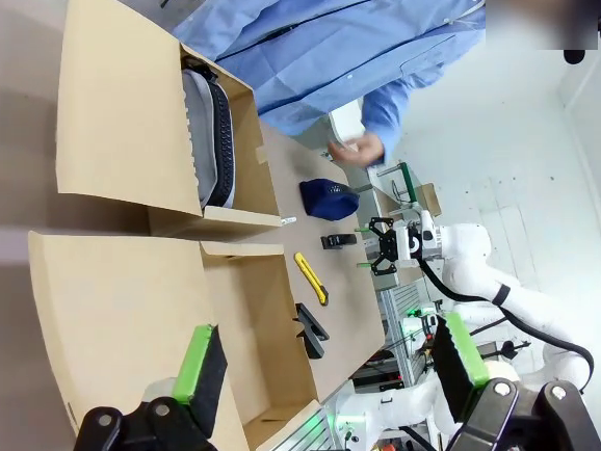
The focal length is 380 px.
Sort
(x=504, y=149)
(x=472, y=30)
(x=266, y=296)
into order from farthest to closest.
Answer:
(x=504, y=149)
(x=472, y=30)
(x=266, y=296)

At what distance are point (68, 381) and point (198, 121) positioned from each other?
34.7cm

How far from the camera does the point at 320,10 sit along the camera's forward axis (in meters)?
0.62

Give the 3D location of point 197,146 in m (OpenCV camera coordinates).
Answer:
(-0.126, -0.097, 0.441)

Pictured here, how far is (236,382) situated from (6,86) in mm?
470

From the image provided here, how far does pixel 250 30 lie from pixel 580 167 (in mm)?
3434

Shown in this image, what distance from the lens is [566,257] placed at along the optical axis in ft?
8.94

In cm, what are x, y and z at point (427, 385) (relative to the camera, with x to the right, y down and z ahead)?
(36.6, 46.0, 97.8)

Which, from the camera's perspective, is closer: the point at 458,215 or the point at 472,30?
the point at 472,30

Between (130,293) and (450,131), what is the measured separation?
144.55 inches

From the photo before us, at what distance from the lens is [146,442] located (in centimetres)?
8.3

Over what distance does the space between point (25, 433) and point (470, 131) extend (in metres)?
3.80

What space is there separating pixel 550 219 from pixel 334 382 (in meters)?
3.04

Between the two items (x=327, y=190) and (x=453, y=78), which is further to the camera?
(x=453, y=78)

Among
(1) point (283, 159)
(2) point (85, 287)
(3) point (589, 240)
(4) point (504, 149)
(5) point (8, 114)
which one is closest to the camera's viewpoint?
(2) point (85, 287)

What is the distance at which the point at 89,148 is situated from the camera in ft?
0.85

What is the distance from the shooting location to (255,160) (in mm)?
583

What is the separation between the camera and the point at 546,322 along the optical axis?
729 mm

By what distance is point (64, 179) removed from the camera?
9.03 inches

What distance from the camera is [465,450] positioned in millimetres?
65

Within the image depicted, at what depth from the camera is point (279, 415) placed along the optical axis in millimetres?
496

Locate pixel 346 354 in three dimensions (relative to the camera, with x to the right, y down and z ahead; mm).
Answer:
(109, 308, 857)

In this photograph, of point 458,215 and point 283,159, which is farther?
point 458,215
